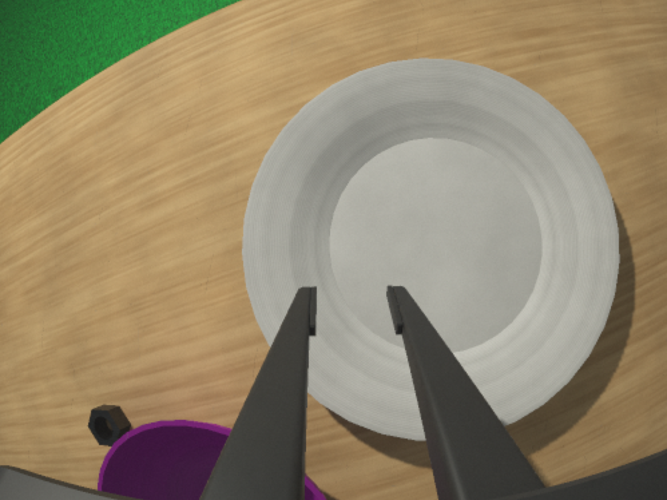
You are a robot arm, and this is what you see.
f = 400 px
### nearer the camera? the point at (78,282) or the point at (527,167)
The point at (527,167)

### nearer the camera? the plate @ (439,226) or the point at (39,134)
The plate @ (439,226)

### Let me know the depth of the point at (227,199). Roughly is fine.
227 millimeters

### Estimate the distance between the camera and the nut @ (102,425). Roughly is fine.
221 millimeters

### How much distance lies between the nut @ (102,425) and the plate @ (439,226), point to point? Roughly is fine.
252 millimeters

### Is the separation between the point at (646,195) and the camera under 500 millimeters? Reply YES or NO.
YES

